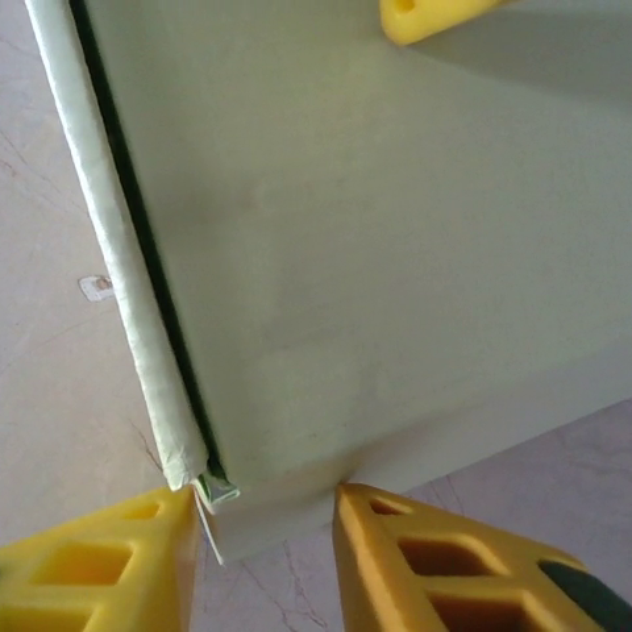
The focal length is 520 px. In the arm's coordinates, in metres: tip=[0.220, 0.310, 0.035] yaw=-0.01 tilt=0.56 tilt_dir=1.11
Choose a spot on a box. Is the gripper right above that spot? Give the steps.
Box: pixel (391, 262)
Where the gripper would land: (264, 512)
Offset right in the image ≈ 0.017 m
Offset up in the image ≈ 0.043 m
Image right, in the arm's axes = (cos(yaw), sin(yaw)) = (cos(-0.01), sin(-0.01)) = (1.000, -0.010)
Image up, in the arm's axes = (-sin(yaw), cos(yaw)) = (0.010, 1.000)
Move = offset right * image right + offset up * image up = 0.017 * (1.000, -0.010) + 0.043 * (0.010, 1.000) = (0.017, 0.043) m
Target = tip + move = (0.220, 0.310) + (0.017, 0.043) = (0.237, 0.353) m
Length of the move = sqrt(0.017^2 + 0.043^2) = 0.046 m
Lined up (within 0.02 m)? 0.046 >= 0.02, so no
